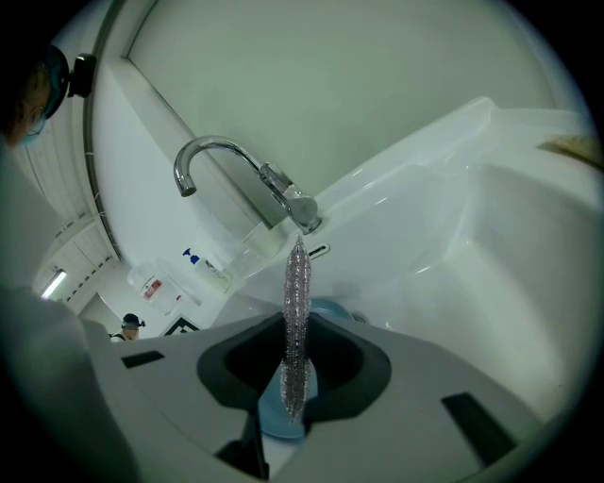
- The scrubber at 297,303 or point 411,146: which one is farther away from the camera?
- point 411,146
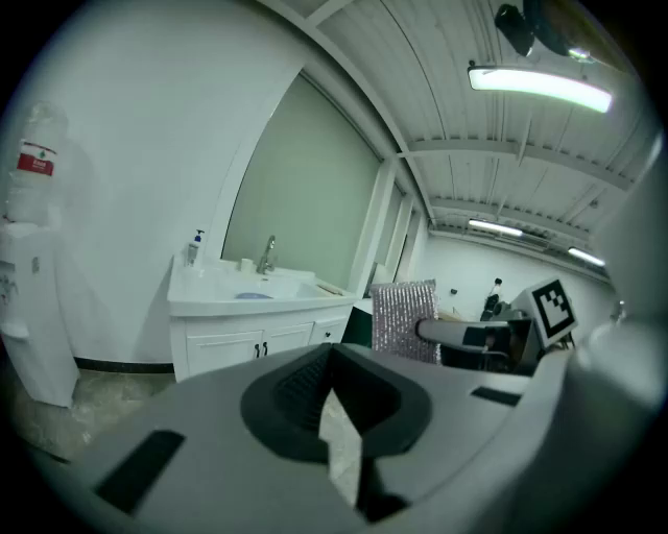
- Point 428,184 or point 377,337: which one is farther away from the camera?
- point 428,184
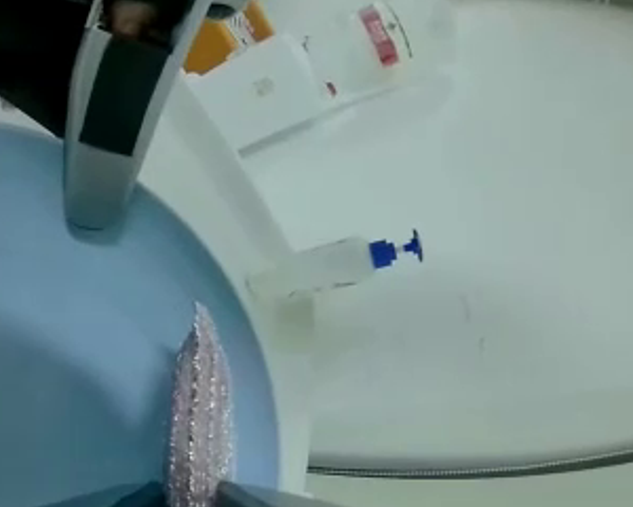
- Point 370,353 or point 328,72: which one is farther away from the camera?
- point 328,72
